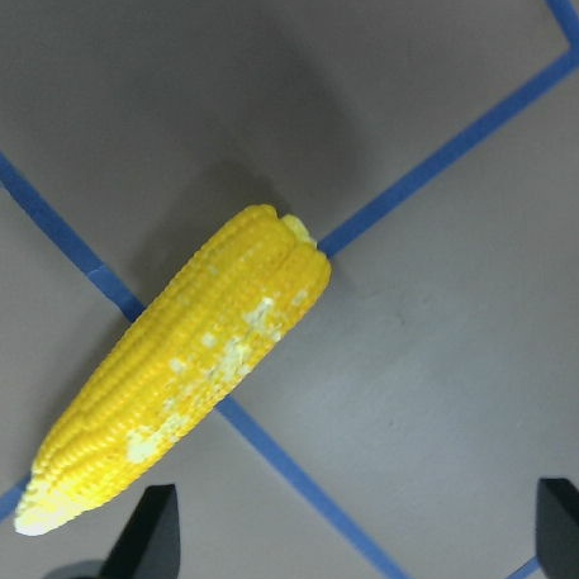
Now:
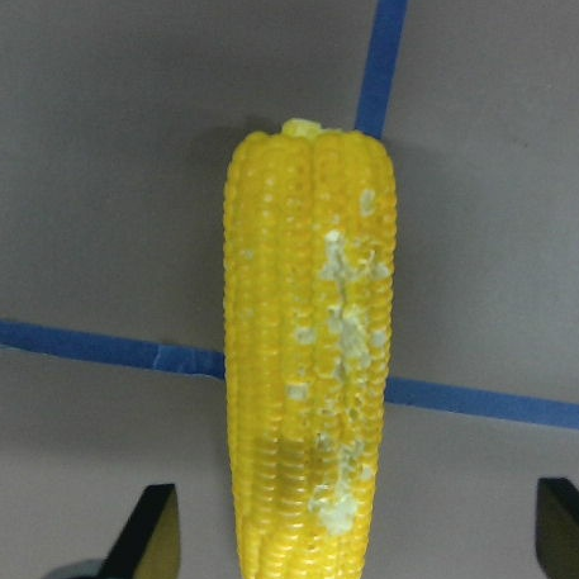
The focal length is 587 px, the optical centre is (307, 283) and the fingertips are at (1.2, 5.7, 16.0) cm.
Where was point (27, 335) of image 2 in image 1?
[24, 191]
